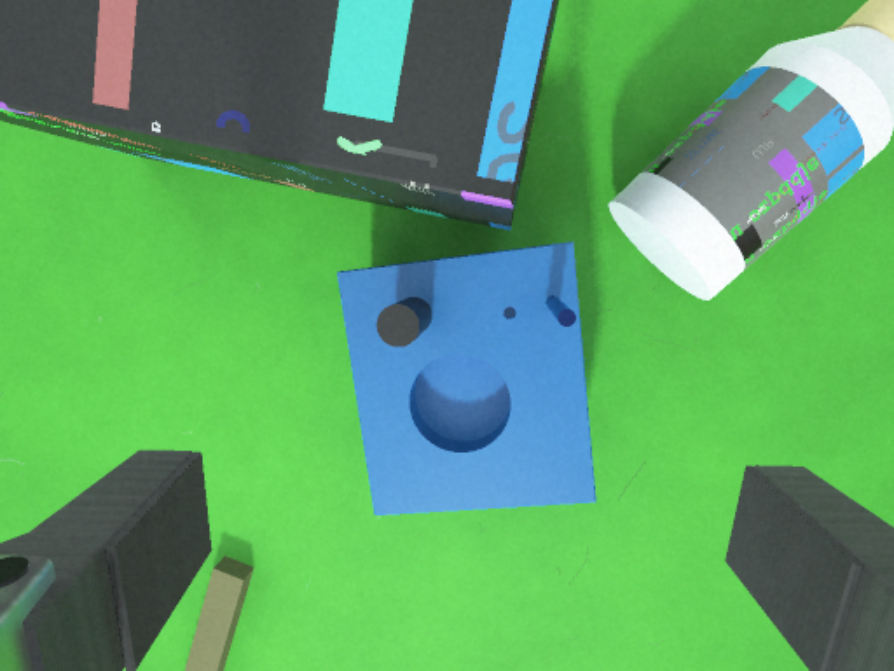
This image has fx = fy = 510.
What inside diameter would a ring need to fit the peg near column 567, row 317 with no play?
about 0.005 m
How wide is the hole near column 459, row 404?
about 0.039 m
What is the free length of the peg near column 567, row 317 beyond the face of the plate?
about 0.046 m
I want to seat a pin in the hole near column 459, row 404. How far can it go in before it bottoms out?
about 0.012 m
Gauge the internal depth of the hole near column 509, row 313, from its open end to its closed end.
about 0.003 m
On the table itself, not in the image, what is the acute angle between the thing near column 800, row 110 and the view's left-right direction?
about 45°
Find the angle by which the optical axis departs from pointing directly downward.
about 11°
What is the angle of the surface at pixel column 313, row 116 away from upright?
about 90°
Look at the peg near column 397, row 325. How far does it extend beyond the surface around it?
about 0.028 m
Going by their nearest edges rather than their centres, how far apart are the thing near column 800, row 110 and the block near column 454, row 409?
about 0.023 m
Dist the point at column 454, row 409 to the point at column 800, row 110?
about 0.157 m
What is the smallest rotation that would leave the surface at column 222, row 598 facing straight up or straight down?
about 0°
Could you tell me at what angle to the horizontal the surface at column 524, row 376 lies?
about 0°
